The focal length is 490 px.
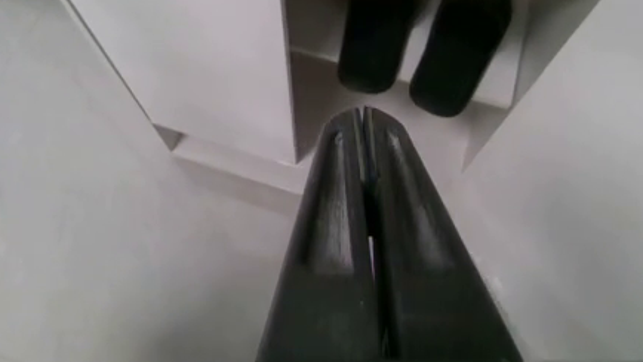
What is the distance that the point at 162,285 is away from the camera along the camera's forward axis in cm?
92.4

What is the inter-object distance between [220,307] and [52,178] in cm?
43.3

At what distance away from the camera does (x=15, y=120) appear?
1028mm

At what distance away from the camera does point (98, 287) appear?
92.7cm

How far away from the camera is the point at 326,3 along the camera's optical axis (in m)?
0.668

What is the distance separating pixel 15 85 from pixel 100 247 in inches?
17.16

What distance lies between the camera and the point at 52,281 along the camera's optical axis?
0.932 meters

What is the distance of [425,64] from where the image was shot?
2.015ft

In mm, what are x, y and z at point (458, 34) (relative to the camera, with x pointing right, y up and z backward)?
(171, 183, -592)

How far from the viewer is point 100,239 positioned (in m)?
0.938

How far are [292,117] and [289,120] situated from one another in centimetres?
1.0

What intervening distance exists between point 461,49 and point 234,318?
615mm

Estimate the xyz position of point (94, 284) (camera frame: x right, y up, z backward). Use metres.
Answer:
(-0.429, -0.193, -0.929)

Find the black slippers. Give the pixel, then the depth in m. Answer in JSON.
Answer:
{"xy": [462, 46], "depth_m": 0.590}

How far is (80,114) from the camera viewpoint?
102.9 cm
